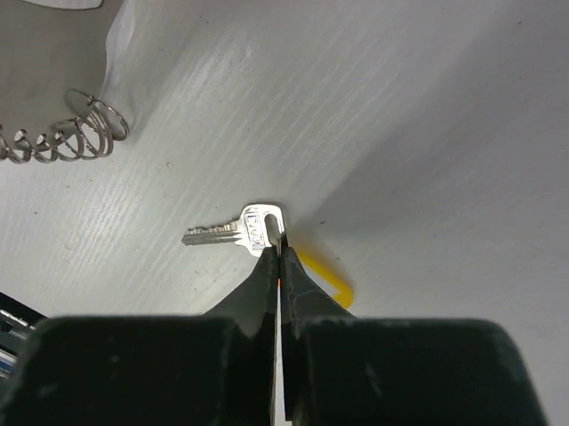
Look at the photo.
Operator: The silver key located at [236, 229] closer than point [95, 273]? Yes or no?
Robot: yes
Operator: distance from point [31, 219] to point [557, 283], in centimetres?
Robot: 25 centimetres
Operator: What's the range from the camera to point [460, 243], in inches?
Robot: 6 inches
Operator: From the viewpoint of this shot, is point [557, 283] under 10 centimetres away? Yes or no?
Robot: no
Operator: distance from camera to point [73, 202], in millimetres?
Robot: 166 millimetres
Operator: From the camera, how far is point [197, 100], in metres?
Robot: 0.13 metres
